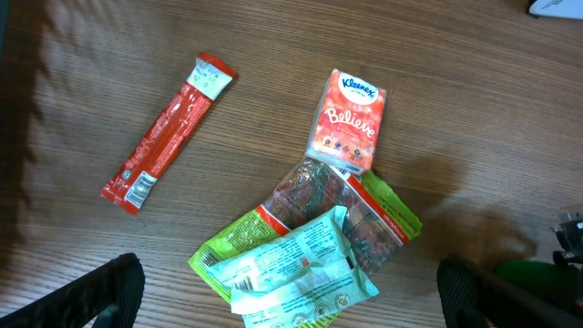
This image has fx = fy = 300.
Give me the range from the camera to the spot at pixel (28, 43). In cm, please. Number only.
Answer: 23.7
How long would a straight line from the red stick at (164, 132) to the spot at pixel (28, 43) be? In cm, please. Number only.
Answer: 12.9
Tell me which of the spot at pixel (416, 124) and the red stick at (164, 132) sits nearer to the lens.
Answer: red stick at (164, 132)
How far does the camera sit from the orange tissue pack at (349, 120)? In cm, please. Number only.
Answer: 23.6
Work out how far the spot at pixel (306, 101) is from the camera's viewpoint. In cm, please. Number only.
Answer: 26.9
